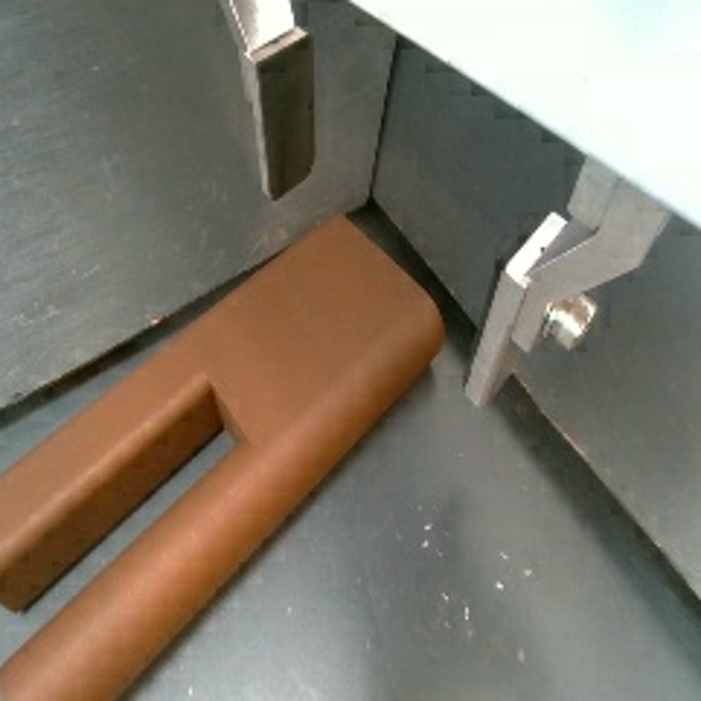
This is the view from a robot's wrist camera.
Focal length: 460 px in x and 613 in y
Query: Where along the depth axis is the surface at (586, 591), counting from the camera? Answer in a sentence.
Result: The camera sees the surface at (586, 591) at a depth of 13.9cm.
Query: Farther one, the surface at (266, 417) or the surface at (62, 94)? Answer in a sentence.
Result: Comparing the surface at (266, 417) with the surface at (62, 94), the object at greater depth is the surface at (62, 94).
Query: Distance from camera to the surface at (399, 519): does it exceed 20cm? Yes or no?
Result: no
Query: Quick one: depth of the surface at (207, 623)? Answer in a sentence.
Result: In this image, the depth of the surface at (207, 623) is roughly 13.6cm.
